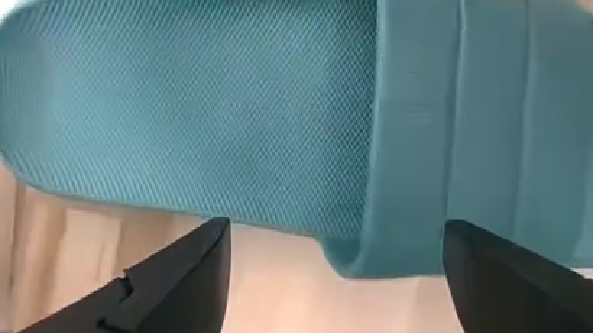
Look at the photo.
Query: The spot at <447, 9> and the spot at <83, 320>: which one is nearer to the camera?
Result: The spot at <83, 320>
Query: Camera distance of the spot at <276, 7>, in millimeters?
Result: 169 mm
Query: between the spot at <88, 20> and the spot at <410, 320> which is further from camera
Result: The spot at <410, 320>
